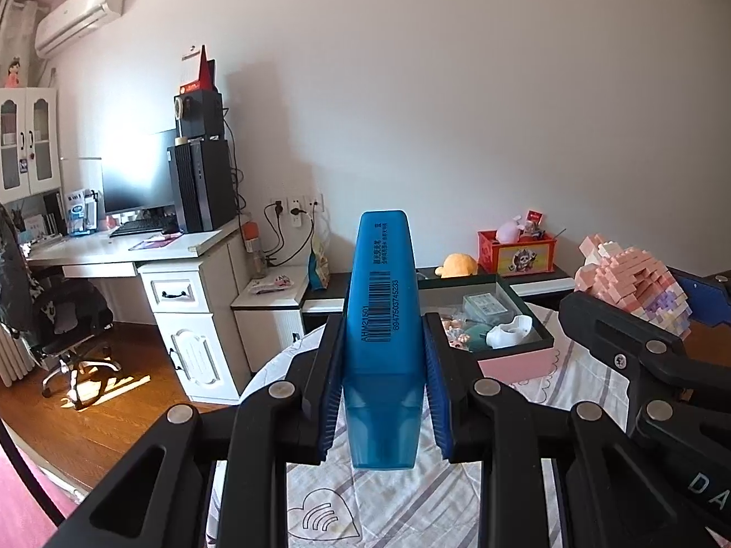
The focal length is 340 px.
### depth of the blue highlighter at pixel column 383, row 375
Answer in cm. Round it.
About 9 cm from the camera.

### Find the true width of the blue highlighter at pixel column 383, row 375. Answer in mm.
24 mm or so.

